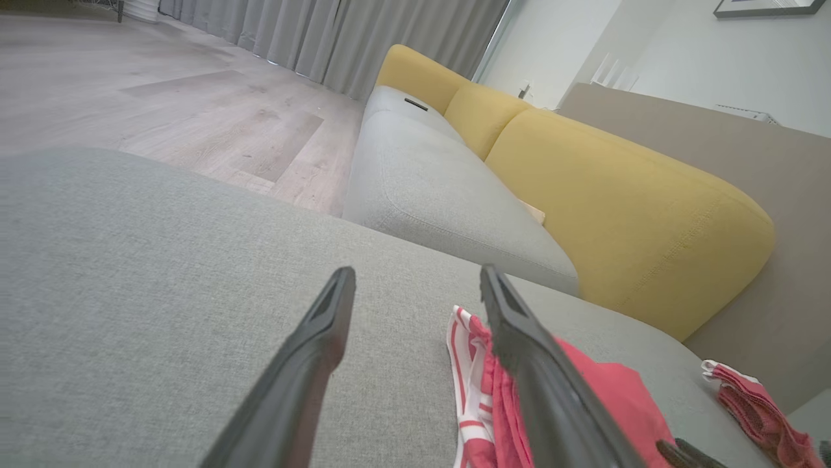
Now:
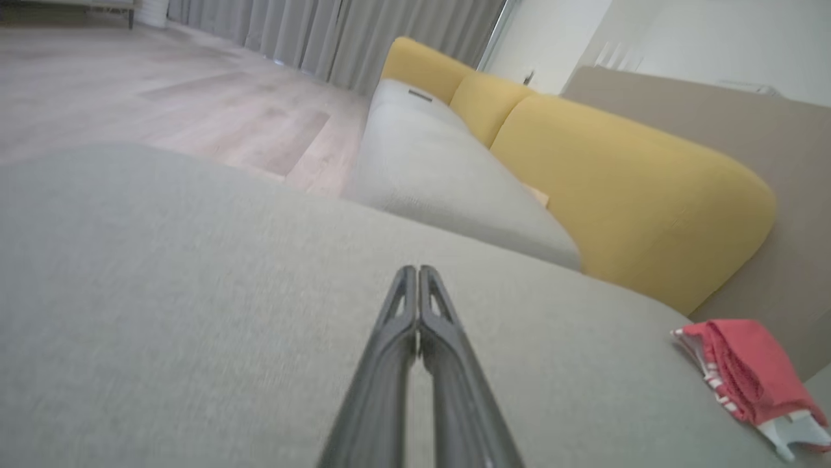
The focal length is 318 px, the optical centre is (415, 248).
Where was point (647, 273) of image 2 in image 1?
[646, 298]
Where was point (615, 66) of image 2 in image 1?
[611, 84]
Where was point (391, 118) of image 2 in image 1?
[387, 127]
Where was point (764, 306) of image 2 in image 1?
[760, 335]
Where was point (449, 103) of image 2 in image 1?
[444, 113]
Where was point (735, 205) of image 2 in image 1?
[736, 233]
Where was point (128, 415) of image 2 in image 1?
out of view
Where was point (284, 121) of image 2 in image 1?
[275, 124]
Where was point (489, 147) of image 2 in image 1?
[484, 159]
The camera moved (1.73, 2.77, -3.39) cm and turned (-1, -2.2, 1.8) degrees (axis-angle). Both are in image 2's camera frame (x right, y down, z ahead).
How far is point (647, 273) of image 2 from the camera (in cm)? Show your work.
Match in image 1: (646, 298)
Lens distortion: small
With the camera's turn undone = (646, 298) rotated by (1, 2.2, -1.8) degrees = (666, 286)
Parallax in x = 666 - 647 = 19 px
Pixels from centre = 666 - 415 = 251 px
Depth = (focal length * move right - pixels from centre * move ahead) / parallax = (318 * 1.73 - 251 * (-3.39)) / 19 = (550.14 - (-850.89)) / 19 = 1401.03 / 19 = 73.7 cm
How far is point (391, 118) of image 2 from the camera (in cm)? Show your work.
Match in image 1: (387, 127)
Lens distortion: small
With the camera's turn undone = (387, 127) rotated by (1, 2.2, -1.8) degrees = (395, 122)
Parallax in x = 395 - 391 = 4 px, too small to triangulate
Estimated depth ≈ 118.3 cm
